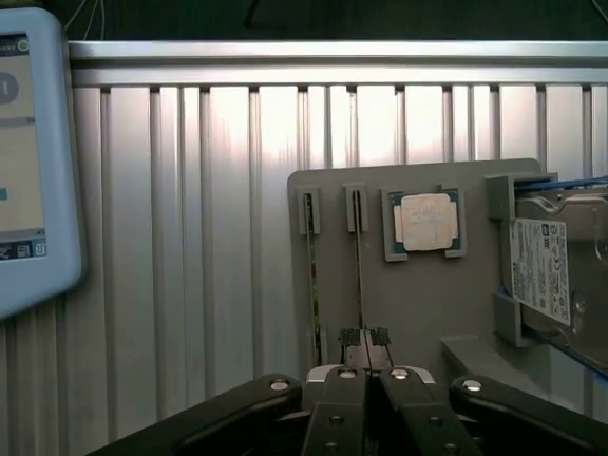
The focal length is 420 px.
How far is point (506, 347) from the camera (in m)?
0.337
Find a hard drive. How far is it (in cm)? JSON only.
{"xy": [594, 291], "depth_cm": 21.8}
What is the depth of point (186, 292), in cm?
33.5
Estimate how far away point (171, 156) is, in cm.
33.6
